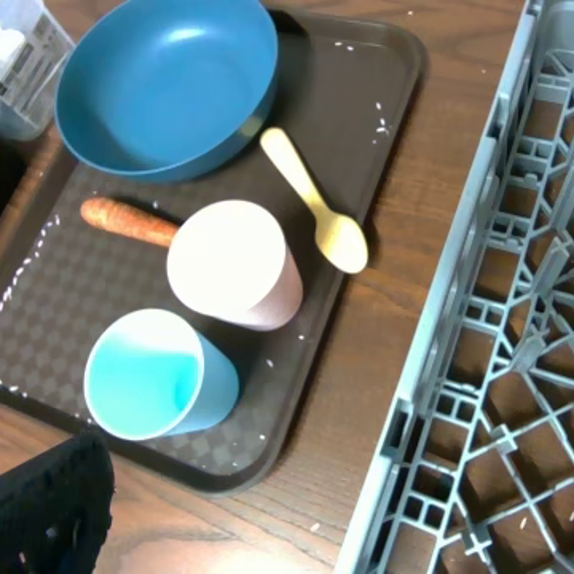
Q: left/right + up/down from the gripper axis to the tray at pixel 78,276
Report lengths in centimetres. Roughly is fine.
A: left: 24, then down: 10
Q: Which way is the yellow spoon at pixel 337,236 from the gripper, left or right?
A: left
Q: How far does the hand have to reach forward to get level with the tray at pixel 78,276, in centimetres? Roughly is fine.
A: 33
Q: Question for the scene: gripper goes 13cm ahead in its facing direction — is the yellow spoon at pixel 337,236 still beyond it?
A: Yes
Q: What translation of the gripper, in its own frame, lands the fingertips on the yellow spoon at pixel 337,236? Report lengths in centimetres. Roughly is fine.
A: left: 2, then down: 6, then forward: 29
